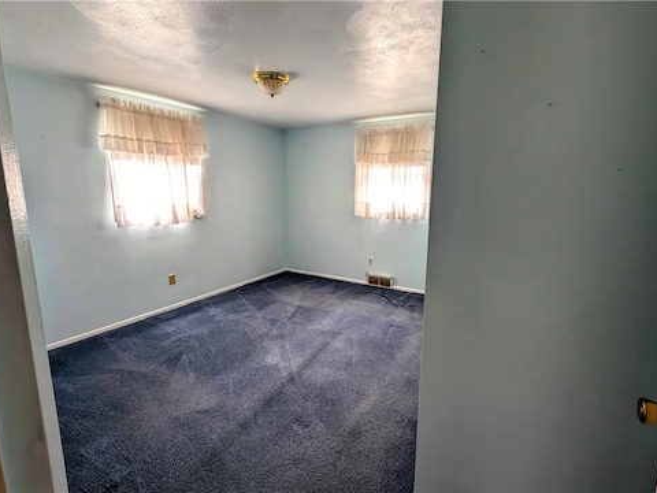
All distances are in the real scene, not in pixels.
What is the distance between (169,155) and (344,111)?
1.80 m

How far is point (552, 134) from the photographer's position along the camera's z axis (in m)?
0.80

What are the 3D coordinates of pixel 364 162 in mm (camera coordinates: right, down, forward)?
(443, -1023, 4025)

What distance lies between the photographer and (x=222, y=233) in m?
3.94

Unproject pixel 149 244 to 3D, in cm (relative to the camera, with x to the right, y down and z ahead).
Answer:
(-172, -2, 324)

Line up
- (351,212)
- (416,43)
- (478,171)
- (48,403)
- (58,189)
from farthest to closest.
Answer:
1. (351,212)
2. (58,189)
3. (416,43)
4. (478,171)
5. (48,403)

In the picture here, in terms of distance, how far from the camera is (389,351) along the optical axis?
265cm

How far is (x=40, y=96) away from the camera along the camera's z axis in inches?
95.3

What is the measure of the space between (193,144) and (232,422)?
8.70 feet

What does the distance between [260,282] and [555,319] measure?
385 cm

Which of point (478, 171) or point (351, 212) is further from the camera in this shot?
point (351, 212)

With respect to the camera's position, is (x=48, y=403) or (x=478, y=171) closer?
(x=48, y=403)

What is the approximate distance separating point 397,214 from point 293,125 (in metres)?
1.76

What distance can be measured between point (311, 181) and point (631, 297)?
13.2ft

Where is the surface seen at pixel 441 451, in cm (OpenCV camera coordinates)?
(37, 67, 108)

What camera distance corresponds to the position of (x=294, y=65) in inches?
85.1

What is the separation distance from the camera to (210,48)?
190 centimetres

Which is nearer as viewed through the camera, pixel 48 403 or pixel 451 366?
pixel 48 403

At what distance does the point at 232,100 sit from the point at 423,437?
10.0ft

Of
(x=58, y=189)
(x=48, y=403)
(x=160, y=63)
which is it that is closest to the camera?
(x=48, y=403)

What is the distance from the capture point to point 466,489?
1.06 metres

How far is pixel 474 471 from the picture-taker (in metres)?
1.04

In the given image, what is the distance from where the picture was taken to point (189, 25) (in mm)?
1630
